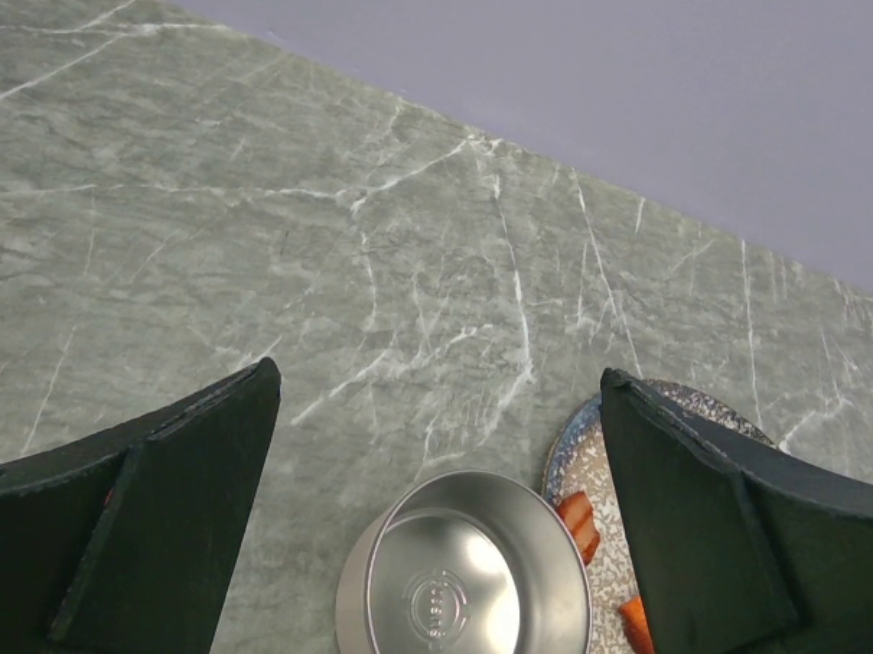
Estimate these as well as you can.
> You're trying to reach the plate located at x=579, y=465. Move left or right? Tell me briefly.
The answer is right.
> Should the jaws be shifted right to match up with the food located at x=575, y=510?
yes
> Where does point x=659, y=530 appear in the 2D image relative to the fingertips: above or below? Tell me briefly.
In the 2D image, point x=659, y=530 is below the fingertips.
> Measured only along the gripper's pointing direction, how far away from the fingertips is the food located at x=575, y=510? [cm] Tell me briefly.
About 4.6 cm, forward only.
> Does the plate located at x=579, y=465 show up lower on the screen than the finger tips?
Yes.
